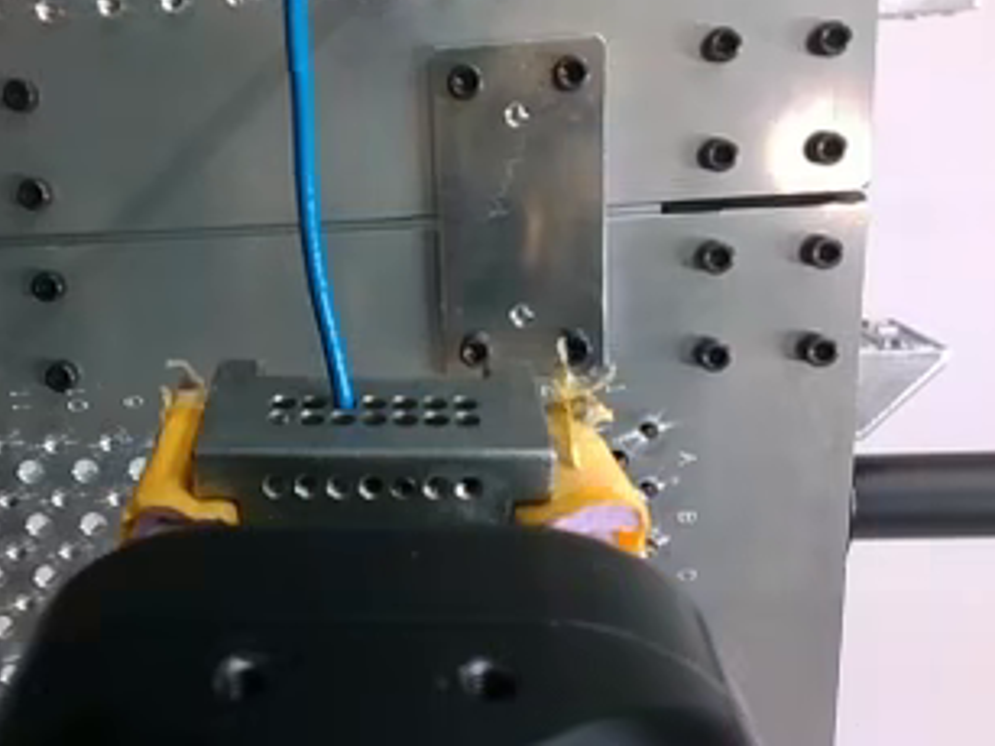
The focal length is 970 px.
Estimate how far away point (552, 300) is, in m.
0.305
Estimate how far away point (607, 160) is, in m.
0.295
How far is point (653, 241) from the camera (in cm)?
29.9
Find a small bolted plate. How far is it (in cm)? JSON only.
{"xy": [520, 196], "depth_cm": 29.8}
